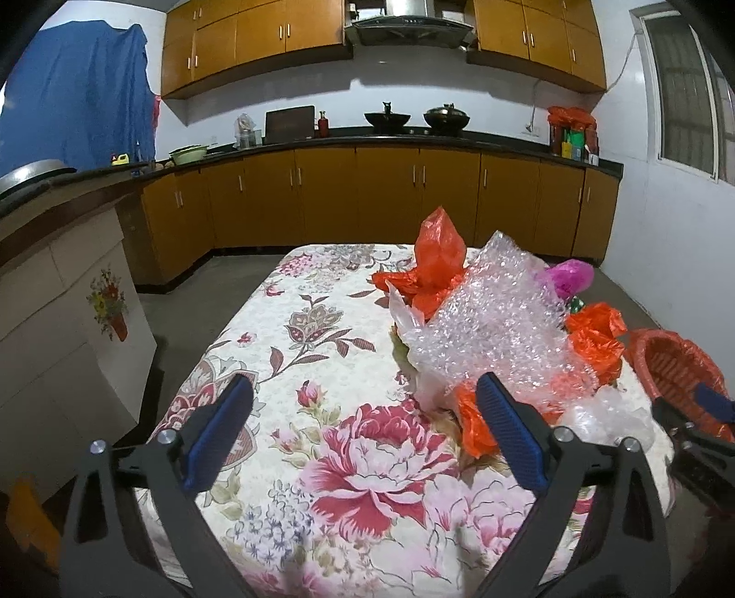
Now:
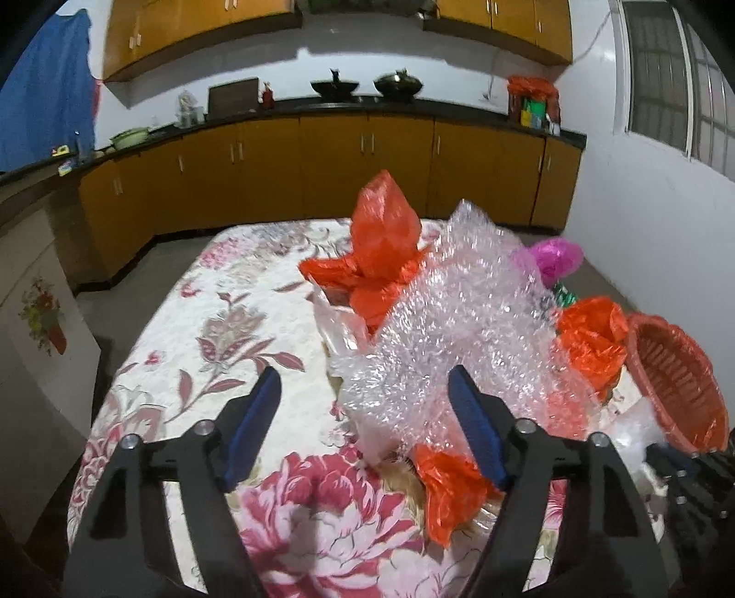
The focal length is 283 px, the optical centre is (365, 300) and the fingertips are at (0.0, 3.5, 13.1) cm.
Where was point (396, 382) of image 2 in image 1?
[447, 341]
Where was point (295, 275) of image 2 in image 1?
[364, 286]
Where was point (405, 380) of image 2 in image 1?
[453, 341]
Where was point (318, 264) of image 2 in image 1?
[387, 275]
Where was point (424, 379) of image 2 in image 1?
[465, 343]
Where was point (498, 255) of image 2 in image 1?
[520, 271]
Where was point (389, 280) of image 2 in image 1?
[442, 287]
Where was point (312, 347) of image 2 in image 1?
[380, 336]
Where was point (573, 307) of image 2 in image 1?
[581, 313]
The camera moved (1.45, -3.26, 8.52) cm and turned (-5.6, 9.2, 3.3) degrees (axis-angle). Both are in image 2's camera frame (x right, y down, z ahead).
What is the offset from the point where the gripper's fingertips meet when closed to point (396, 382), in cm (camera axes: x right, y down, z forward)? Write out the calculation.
Match in image 1: (447, 341)
Lens distortion: small
Without the rotation = (447, 341) rotated by (5.6, -9.2, -3.3) degrees = (400, 309)
Disparity in y = 309 − 382 = -73 px
Pixels from centre = 309 − 300 = 9 px
Depth = (focal length × move down − pixels from centre × move ahead) ÷ disparity = (283 × (-3.26) − 9 × 8.52) ÷ (-73) = (-922.58 − 76.68) ÷ (-73) = -999.26 ÷ (-73) = 13.7 cm
Right of the camera = (x − centre x) × depth ÷ focal length = (396 − 365) × 13.7 ÷ 283 = 1.5 cm
Down from the camera = (y − centre y) × depth ÷ focal length = (382 − 300) × 13.7 ÷ 283 = 4.0 cm
From the fingertips = (right, down, depth) − fingertips = (1.5, 4.0, 13.7) − (0.0, 3.5, 13.1) = (1.5, 0.5, 0.6) cm
Between the fingers? yes
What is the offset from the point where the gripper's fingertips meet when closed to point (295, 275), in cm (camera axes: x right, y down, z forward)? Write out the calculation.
Match in image 1: (364, 286)
Lens distortion: too large to triangulate
Estimated depth ≈ 34.8 cm
Right of the camera ≈ -8.9 cm
Down from the camera ≈ -3.1 cm
From the fingertips = (right, down, depth) − fingertips = (-8.9, -3.1, 34.8) − (0.0, 3.5, 13.1) = (-8.9, -6.6, 21.7) cm
Between the fingers? no
